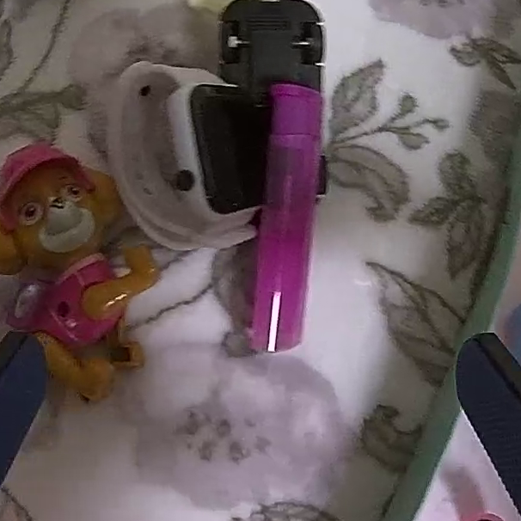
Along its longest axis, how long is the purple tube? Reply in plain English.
7.9 centimetres, roughly.
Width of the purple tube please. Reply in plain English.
It measures about 1.7 centimetres.
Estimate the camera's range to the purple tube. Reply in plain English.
Roughly 15.3 centimetres from the viewpoint.
